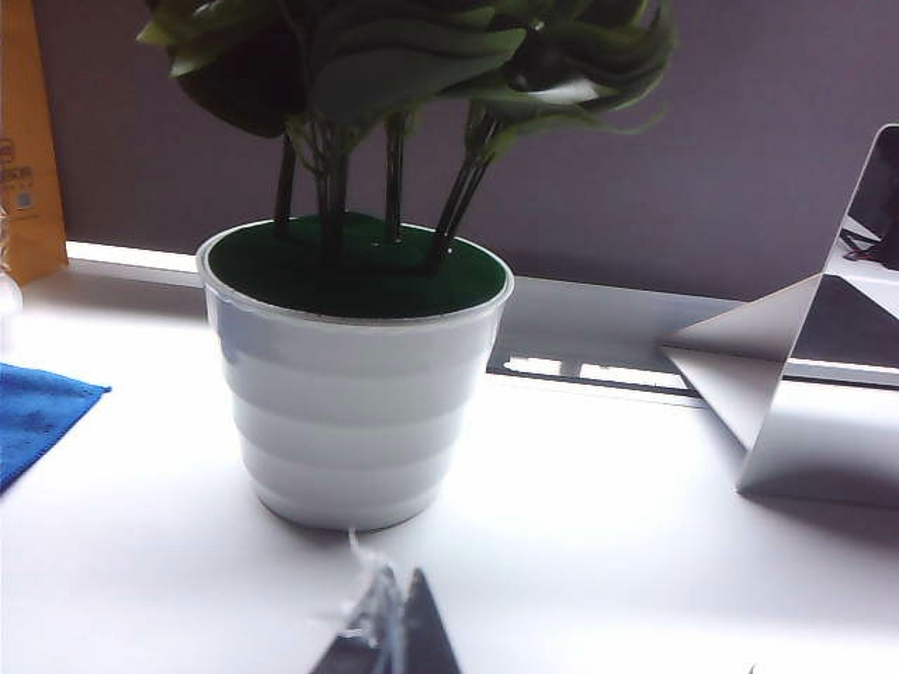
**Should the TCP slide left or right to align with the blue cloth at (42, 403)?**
Left.

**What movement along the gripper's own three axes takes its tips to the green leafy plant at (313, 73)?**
4.7 centimeters left / 5.0 centimeters up / 18.9 centimeters forward.

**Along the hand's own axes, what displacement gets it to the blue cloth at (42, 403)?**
25.8 centimeters left / 15.3 centimeters down / 26.7 centimeters forward.

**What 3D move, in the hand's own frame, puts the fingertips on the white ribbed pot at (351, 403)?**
4.2 centimeters left / 8.7 centimeters down / 17.5 centimeters forward.

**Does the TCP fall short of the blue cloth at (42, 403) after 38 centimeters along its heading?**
Nope.

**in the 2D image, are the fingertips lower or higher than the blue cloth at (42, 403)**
Lower.

